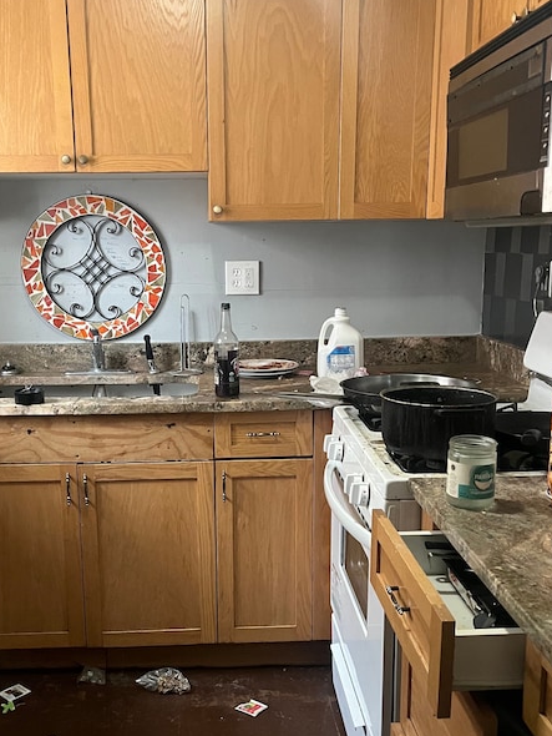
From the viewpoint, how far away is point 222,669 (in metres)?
2.48

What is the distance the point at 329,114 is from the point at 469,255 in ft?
2.55

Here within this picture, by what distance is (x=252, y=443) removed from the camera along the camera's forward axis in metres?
2.38

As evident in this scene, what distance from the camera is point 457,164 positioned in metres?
2.09

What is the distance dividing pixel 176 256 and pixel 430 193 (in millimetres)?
907

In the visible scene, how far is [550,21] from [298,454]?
132 centimetres

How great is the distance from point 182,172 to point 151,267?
0.42 meters

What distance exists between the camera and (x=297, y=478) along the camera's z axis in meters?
2.40

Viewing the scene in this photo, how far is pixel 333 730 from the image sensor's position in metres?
2.17

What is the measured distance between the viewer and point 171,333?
2.87 metres

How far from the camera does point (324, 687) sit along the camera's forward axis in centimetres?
238

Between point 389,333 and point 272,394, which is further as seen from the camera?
point 389,333

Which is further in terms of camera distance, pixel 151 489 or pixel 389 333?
pixel 389 333

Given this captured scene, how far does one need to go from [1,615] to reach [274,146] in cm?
172

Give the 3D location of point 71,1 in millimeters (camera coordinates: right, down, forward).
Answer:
(-622, -1107, 2408)

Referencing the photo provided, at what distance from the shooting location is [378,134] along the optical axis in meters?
2.55

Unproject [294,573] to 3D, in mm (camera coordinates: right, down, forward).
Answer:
(59, 648, 2442)

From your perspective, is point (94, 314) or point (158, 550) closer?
point (158, 550)

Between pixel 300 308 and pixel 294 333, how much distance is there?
0.09 metres

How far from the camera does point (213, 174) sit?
98.8 inches

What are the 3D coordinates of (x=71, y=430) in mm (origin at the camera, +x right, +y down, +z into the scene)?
(-619, 190, 2328)
